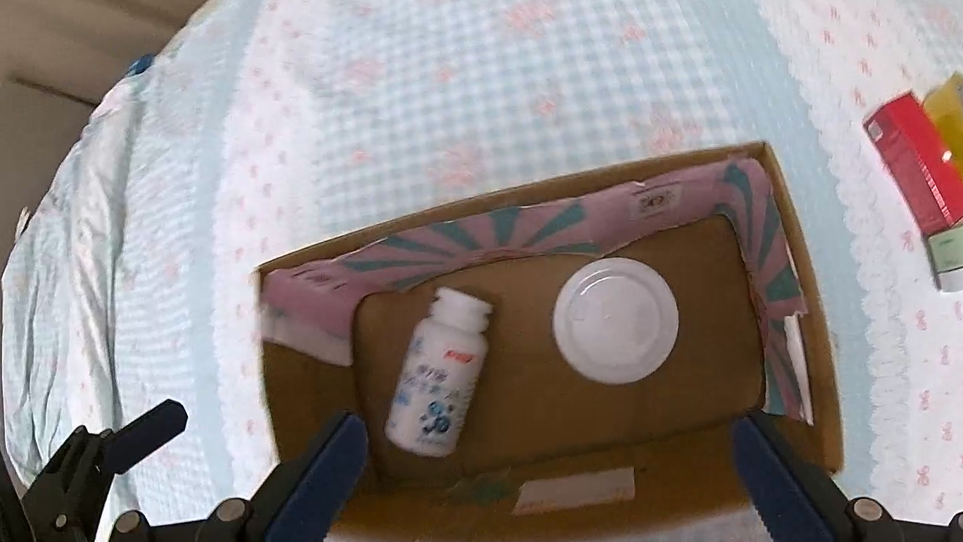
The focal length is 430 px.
1. Suppose the white lid seen at 616,330 gets towed away from the white pill bottle seen at 439,375. Which side of the white lid seen at 616,330 is at the back, left or right?
left
2. Which border of the frame, right or left, lies nearest the open cardboard box seen at 820,319?
right
3. Excluding the object nearer the right edge of the view, which one remains, the white lid seen at 616,330 or the white pill bottle seen at 439,375?
the white pill bottle
